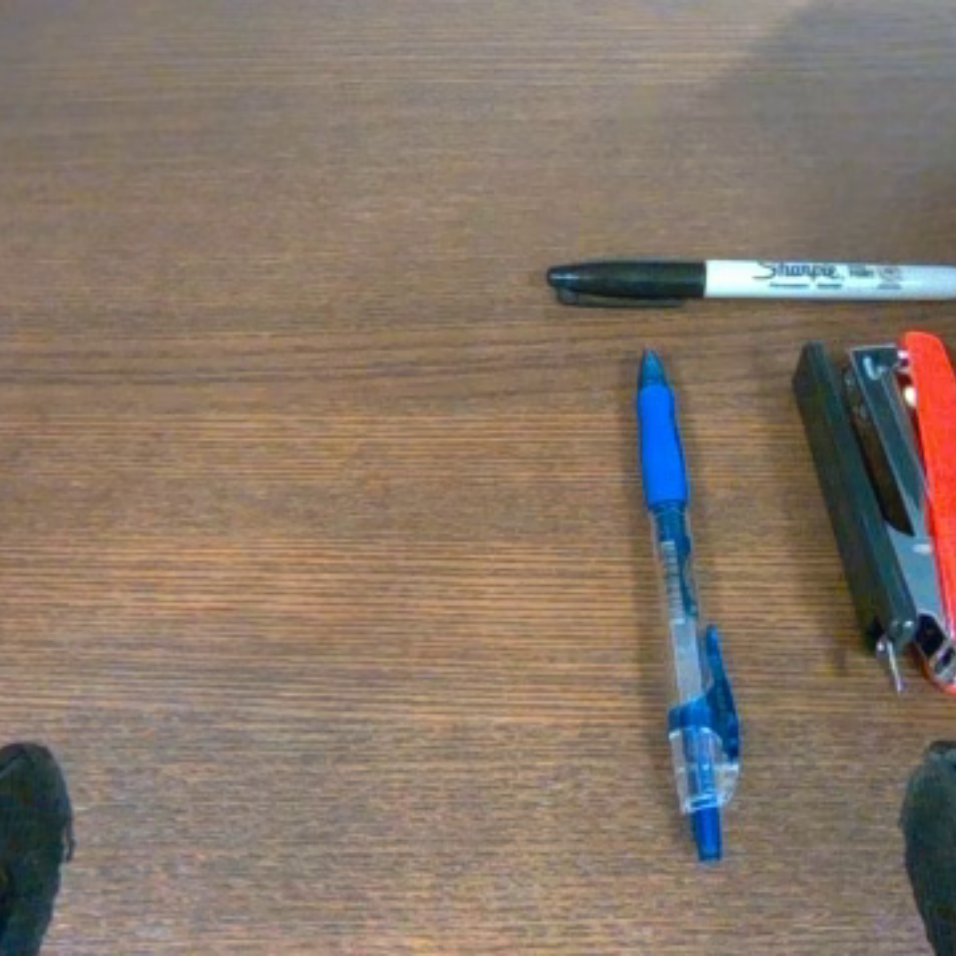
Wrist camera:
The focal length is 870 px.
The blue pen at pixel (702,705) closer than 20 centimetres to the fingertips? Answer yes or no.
Yes.
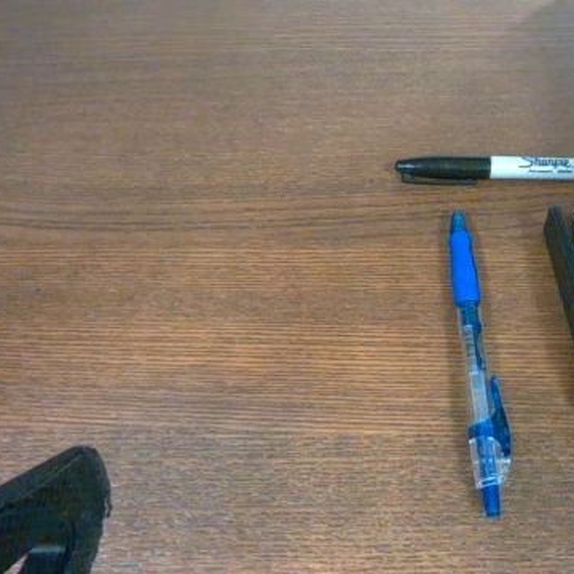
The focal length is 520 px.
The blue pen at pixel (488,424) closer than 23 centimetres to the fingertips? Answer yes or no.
Yes.
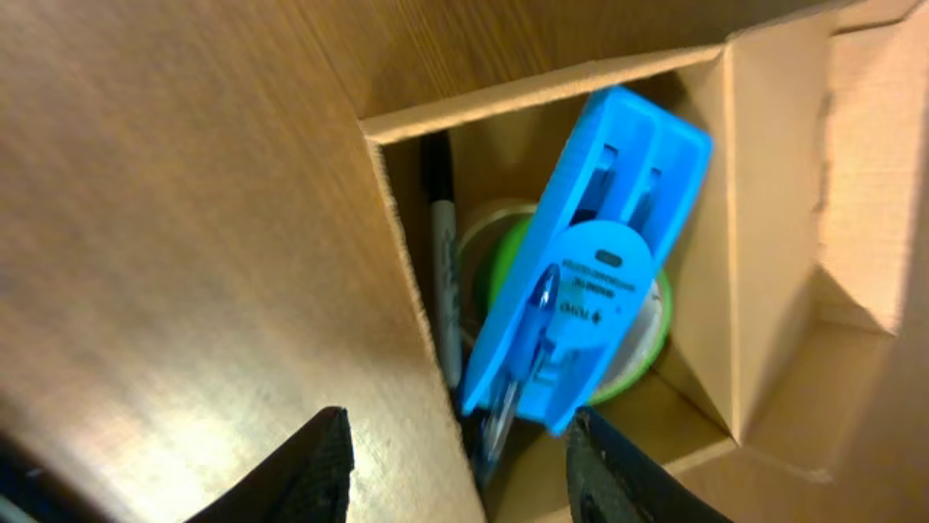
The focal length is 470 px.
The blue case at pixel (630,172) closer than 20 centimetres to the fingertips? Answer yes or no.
Yes.
